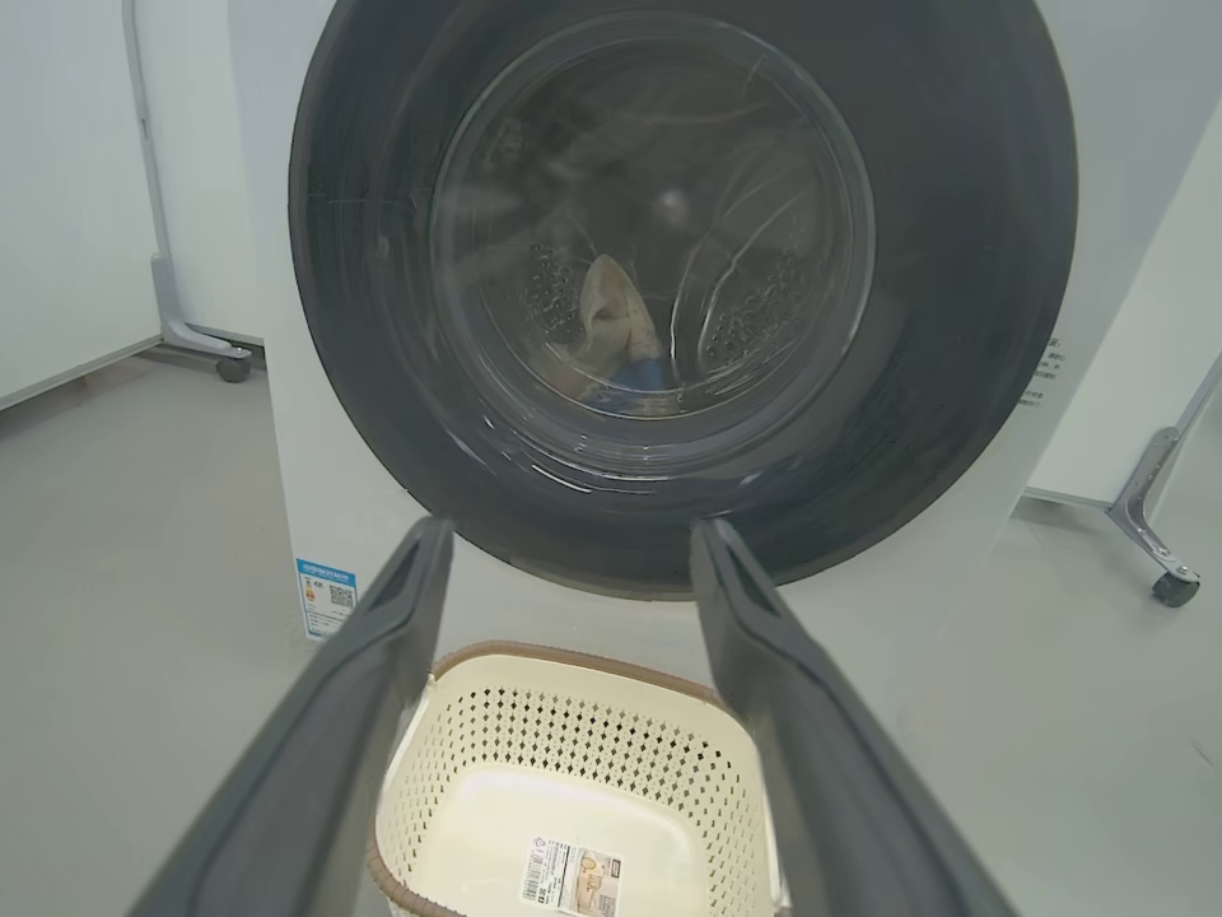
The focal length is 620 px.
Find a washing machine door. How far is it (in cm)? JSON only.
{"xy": [367, 256], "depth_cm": 43.9}
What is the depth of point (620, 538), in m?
0.477
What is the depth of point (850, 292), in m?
0.399
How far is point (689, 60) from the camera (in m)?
0.381
